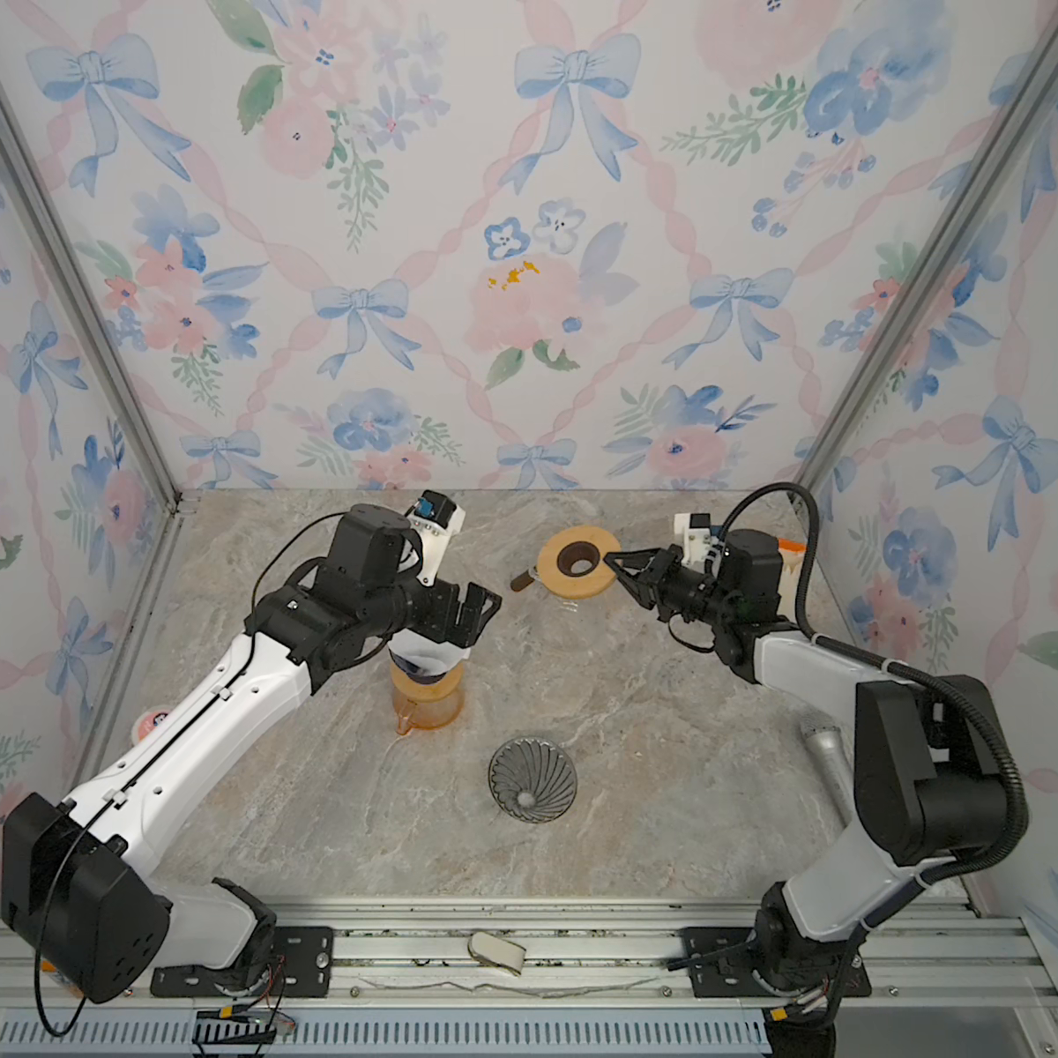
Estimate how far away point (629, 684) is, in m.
0.99
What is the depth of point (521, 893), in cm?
80.5
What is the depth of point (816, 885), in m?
0.62
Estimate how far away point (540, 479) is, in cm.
125.1
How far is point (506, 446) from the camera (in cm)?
119.4
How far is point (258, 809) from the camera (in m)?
0.87
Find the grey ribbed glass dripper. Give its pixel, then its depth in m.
(532, 778), 0.858 m
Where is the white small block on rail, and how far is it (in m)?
(493, 949), 0.741 m
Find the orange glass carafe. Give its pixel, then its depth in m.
(421, 700), 0.870 m
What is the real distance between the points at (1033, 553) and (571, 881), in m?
0.67
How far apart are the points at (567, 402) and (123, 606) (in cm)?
83.5
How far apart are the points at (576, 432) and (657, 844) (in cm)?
67.5
